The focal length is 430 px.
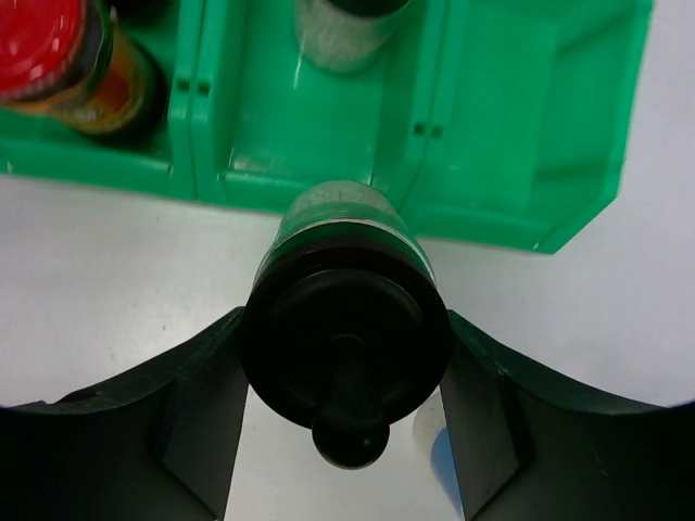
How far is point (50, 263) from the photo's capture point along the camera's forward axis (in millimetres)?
278

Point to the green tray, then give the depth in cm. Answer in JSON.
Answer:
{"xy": [521, 141], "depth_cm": 31.5}

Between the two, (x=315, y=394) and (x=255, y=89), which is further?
(x=255, y=89)

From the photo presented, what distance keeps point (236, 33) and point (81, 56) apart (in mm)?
103

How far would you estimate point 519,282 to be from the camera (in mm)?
328

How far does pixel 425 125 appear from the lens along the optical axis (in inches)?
8.84

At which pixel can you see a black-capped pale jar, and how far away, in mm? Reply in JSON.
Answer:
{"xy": [346, 327], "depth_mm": 109}

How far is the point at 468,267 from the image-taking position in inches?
12.61

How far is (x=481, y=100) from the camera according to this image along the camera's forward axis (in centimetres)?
30.7

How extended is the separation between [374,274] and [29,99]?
144mm

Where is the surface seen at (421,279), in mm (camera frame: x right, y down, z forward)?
(20, 5, 109)

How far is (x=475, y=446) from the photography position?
0.100m

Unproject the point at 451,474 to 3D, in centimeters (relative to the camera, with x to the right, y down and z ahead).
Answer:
(6.8, 13.6, 26.7)

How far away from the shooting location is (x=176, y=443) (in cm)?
8.2

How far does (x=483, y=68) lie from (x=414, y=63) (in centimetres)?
10.4

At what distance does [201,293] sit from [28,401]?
135 millimetres

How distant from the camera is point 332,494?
12.73 inches

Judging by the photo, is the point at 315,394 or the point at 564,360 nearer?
the point at 315,394

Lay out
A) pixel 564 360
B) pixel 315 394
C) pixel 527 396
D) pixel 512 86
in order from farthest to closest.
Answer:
pixel 564 360 → pixel 512 86 → pixel 315 394 → pixel 527 396
